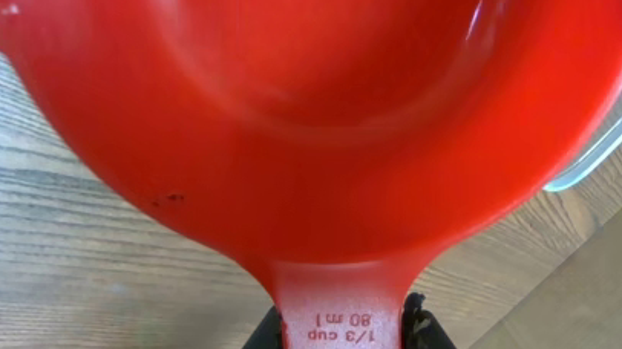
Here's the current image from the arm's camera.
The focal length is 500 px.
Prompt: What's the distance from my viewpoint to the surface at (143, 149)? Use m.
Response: About 0.089 metres from the camera.

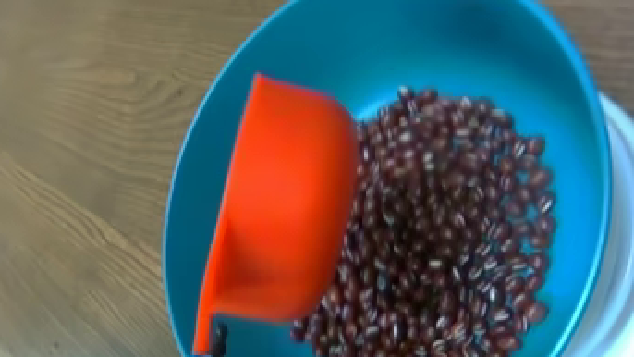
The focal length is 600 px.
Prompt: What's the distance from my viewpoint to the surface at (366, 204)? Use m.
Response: About 0.250 metres from the camera.

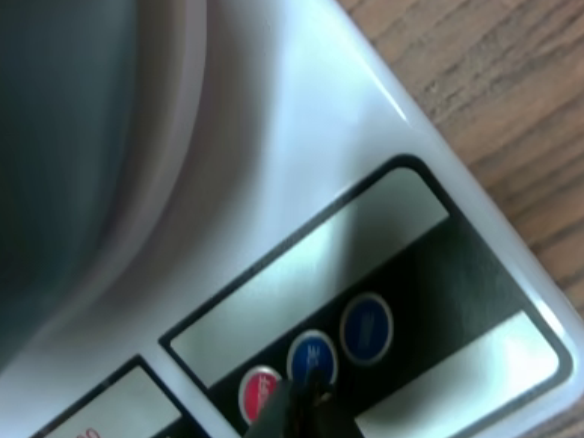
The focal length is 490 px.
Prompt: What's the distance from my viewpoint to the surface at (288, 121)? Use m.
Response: About 0.096 metres from the camera.

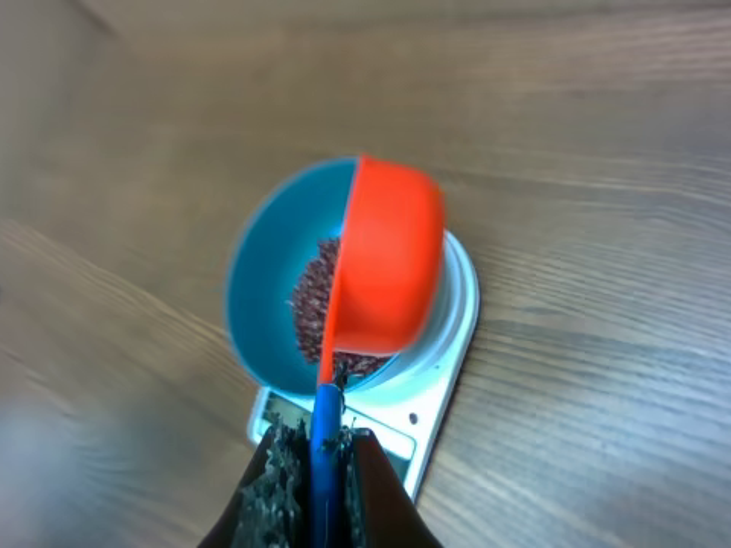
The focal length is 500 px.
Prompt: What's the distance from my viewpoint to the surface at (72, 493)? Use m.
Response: About 0.518 metres from the camera.

